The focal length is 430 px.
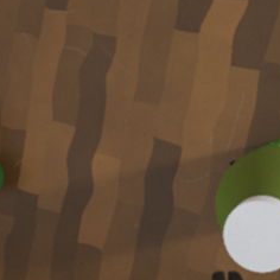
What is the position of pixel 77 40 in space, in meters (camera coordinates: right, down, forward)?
(-0.060, -0.096, 0.434)

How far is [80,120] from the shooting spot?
0.437 m

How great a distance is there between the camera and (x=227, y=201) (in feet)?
0.721

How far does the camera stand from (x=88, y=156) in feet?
1.427

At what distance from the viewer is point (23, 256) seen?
18.59 inches

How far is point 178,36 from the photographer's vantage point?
393mm

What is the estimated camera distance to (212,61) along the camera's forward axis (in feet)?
1.251

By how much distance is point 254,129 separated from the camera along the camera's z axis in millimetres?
369

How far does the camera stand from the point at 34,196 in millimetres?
462

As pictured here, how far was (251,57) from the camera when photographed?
0.367 meters
